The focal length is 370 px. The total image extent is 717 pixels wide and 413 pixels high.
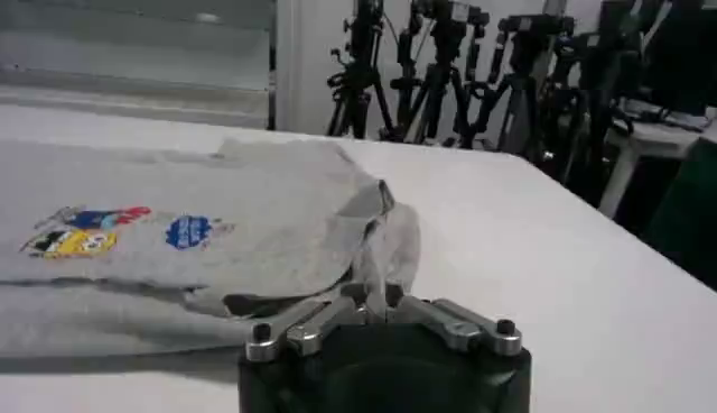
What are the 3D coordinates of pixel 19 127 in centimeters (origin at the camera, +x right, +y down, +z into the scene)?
(-49.2, -12.3, 52.7)

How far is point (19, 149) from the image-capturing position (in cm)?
43.8

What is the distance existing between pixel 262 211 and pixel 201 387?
0.192 meters

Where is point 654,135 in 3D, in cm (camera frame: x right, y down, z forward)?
(96.0, -25.8, 120.8)

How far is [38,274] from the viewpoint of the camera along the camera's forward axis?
0.778 feet

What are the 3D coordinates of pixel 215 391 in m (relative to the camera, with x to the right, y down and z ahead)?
(-0.076, 0.091, 0.189)

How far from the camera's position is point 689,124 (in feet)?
4.641

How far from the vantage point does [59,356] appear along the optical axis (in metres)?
0.196

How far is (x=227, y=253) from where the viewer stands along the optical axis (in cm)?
29.0

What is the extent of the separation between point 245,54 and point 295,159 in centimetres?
94.6

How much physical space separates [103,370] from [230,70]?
4.186 ft

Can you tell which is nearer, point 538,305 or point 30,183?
point 538,305

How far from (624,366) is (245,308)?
244 millimetres

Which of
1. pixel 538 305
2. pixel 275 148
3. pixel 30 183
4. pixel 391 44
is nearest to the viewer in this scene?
pixel 538 305

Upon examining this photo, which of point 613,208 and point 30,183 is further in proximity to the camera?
point 613,208

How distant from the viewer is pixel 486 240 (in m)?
0.372

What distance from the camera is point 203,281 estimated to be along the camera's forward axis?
0.814 ft

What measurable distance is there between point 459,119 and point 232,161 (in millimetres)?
999

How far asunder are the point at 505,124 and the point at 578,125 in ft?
0.828

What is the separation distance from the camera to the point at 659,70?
1.296 meters

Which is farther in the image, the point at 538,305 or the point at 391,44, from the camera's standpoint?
the point at 391,44

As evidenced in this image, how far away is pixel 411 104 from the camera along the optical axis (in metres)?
1.203

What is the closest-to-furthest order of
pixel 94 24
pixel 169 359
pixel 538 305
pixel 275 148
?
pixel 169 359 < pixel 538 305 < pixel 275 148 < pixel 94 24
